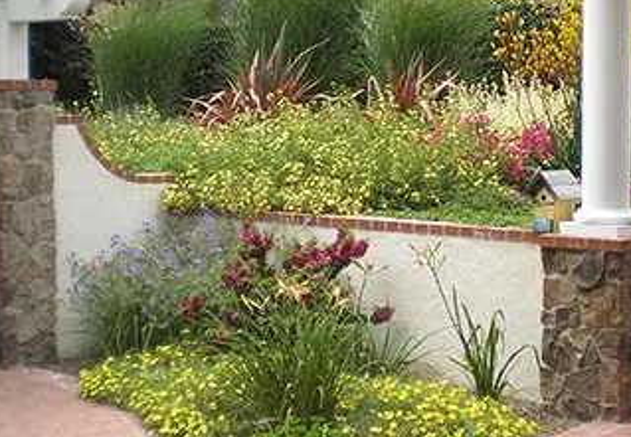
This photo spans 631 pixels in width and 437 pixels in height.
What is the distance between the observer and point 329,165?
8720mm

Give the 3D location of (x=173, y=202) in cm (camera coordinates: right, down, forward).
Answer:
(-99, -11, 874)

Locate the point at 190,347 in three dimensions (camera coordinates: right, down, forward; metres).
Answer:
(-0.76, 0.79, 7.79)

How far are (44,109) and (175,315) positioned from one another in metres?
1.71

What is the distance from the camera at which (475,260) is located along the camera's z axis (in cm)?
728

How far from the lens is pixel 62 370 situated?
8.34 meters

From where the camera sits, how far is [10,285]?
8.36 meters

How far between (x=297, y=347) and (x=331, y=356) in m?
0.20

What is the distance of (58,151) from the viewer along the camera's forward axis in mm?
8619

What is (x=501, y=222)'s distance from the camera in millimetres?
7580

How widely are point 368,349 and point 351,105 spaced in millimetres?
3305

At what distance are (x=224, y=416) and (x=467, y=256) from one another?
1.78m

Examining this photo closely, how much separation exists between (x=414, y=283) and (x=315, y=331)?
1289 mm

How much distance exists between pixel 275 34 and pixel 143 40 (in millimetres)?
1517

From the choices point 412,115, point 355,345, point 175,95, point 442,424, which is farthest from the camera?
point 175,95

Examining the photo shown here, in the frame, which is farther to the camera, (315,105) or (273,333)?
(315,105)

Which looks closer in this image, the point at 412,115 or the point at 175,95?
the point at 412,115

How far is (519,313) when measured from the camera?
7.10m

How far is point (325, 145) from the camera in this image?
892 cm

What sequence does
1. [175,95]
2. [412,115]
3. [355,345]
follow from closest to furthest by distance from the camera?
[355,345] < [412,115] < [175,95]

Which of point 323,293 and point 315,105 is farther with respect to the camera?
point 315,105

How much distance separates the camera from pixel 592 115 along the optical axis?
22.9 ft

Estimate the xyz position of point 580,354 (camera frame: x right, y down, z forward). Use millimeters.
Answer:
(1458, 752, 6831)
